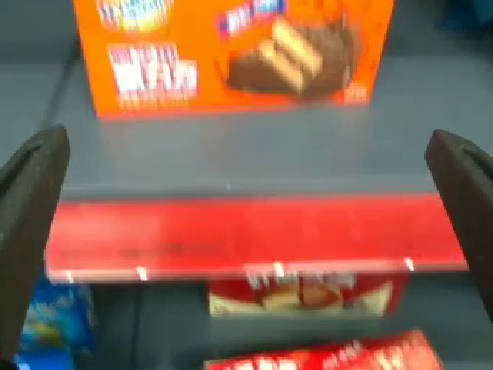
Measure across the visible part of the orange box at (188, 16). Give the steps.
Physical span ~ 21.4 cm
Edges: (78, 20), (392, 9)
Apparent span = sqrt((392 - 78)**2 + (20 - 9)**2) = 314 px
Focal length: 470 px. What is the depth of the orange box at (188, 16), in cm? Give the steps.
Depth = focal length * physical span / apparent span = 470 * 21.4 / 314 = 32.0 cm
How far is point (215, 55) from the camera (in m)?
0.33
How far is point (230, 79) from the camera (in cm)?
34.1
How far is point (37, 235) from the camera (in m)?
0.10
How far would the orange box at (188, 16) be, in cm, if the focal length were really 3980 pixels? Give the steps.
Depth = focal length * physical span / apparent span = 3980 * 21.4 / 314 = 271.2 cm
